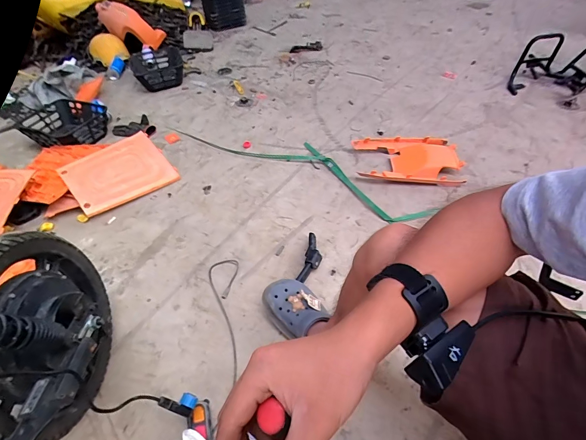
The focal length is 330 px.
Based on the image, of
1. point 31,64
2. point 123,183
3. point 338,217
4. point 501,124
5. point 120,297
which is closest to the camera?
point 120,297

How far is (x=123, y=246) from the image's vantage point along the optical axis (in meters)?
1.010

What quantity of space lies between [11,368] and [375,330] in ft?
1.941

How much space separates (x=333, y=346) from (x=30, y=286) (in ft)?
1.958

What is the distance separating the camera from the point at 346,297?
1.677 ft

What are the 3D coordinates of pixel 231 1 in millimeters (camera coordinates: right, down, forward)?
(-440, -1555, 2321)

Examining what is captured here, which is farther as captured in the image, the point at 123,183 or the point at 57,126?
the point at 57,126

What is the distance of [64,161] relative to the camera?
1235 millimetres

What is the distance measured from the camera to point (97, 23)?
212.2 cm

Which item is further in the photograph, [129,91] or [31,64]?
[31,64]

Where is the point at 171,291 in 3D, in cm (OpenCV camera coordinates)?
(-33.3, 19.6, 89.0)

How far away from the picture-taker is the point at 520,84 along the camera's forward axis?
1.659 meters

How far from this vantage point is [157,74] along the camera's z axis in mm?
1774

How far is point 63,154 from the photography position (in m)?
1.258

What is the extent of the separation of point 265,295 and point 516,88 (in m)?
1.687

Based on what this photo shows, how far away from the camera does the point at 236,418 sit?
21.7 cm

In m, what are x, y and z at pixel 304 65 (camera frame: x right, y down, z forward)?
(0.070, -0.952, 2.003)

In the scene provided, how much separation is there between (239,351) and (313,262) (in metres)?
0.291

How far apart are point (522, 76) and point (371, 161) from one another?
1.106 metres

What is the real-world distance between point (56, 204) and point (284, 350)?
122.3cm

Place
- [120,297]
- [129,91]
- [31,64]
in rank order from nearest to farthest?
[120,297] < [129,91] < [31,64]

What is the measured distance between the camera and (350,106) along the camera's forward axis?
160.3cm

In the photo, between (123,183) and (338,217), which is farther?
(123,183)
